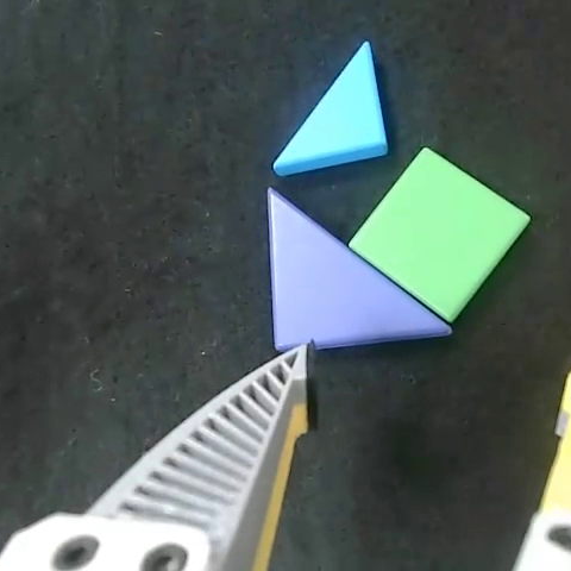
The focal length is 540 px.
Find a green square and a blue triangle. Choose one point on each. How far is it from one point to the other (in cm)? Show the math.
Green square: at (441, 228), depth ≈ 14.1 cm
Blue triangle: at (344, 130), depth ≈ 15.4 cm
Gap in the image plane ≈ 3.9 cm
Depth gap = 15.4 − 14.1 = 1.3 cm
Straight-line distance = √(gap in the image plane² + depth gap²) = √(3.9² + 1.3²) = 4.1 cm
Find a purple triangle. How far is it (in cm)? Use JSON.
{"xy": [333, 302], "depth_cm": 14.1}
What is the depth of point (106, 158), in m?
0.176
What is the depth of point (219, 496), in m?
0.084
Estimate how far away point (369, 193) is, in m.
0.157
